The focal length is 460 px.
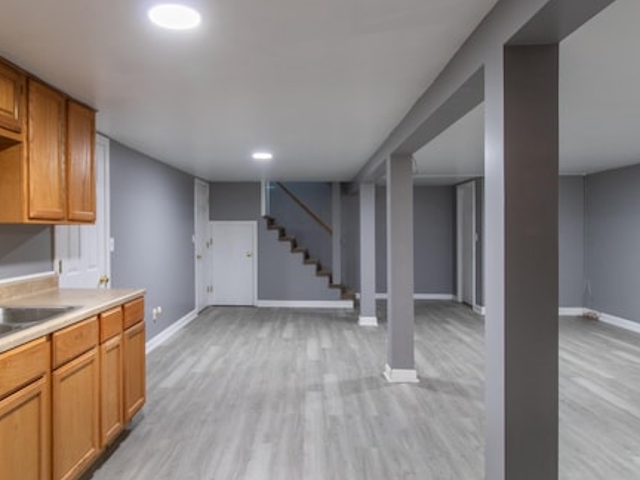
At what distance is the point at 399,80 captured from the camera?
2649 millimetres

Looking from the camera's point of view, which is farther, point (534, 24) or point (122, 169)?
point (122, 169)

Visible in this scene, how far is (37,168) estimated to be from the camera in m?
2.42

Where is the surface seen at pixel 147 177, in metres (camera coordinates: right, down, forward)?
(-1.96, -0.71, 5.01)

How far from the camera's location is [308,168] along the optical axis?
6.09 meters

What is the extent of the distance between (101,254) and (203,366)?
1489 mm

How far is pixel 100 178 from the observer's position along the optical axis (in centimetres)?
386

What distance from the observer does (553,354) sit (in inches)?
67.8

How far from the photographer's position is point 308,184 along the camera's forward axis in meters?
9.35

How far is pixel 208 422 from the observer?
312 cm

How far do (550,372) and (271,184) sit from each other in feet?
25.4

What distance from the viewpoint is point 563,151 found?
5396 mm

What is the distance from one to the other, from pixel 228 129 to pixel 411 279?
2.04 metres

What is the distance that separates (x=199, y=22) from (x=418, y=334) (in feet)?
16.6

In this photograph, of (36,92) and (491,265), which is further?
(36,92)

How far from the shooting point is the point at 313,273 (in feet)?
26.5

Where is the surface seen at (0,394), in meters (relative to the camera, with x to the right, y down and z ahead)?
(-1.18, 0.57, 1.57)

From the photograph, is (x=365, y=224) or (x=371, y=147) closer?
(x=371, y=147)

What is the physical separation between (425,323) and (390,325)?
2813mm

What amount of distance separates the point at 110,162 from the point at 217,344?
2.45 metres

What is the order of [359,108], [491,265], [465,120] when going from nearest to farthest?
[491,265] < [359,108] < [465,120]

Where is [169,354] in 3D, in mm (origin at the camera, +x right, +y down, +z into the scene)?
(-1646, 1252, 4825)

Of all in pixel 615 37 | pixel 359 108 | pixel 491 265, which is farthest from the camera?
pixel 359 108
